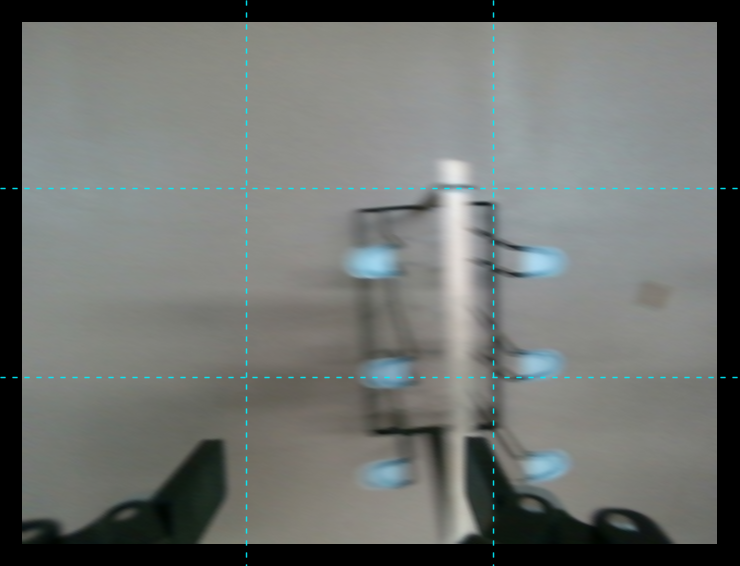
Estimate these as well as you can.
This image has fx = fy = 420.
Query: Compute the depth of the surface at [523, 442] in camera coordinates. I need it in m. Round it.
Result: approx. 0.43 m
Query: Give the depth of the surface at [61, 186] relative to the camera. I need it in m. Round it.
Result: approx. 0.41 m
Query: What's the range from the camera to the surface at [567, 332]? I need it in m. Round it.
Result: approx. 0.41 m
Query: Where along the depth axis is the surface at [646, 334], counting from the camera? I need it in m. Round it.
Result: approx. 0.41 m
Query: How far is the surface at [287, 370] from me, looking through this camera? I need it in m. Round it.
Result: approx. 0.43 m
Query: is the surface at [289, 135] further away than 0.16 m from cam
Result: yes
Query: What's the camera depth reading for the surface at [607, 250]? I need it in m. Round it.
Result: approx. 0.40 m
